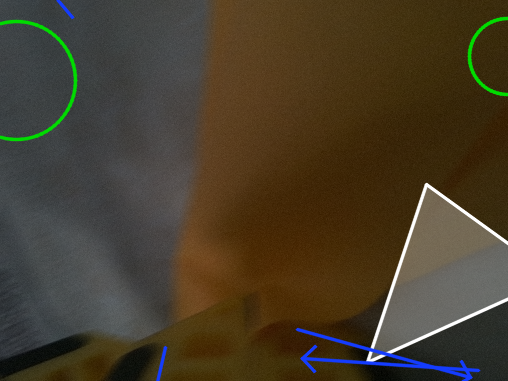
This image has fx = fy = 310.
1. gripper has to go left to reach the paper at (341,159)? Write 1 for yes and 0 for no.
0
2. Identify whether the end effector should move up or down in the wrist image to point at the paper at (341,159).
up
